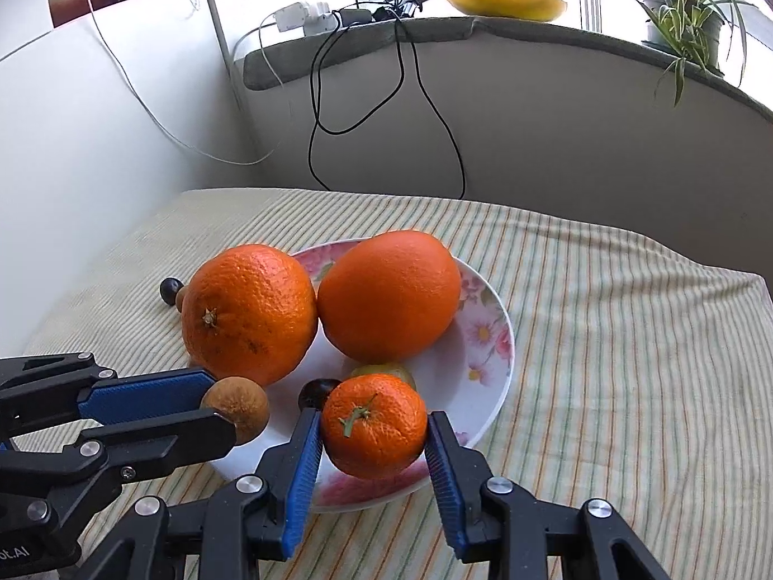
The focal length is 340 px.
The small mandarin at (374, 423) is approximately 37 mm in width.
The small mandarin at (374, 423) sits 110 mm from the camera.
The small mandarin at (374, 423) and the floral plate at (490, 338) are 92 mm apart.
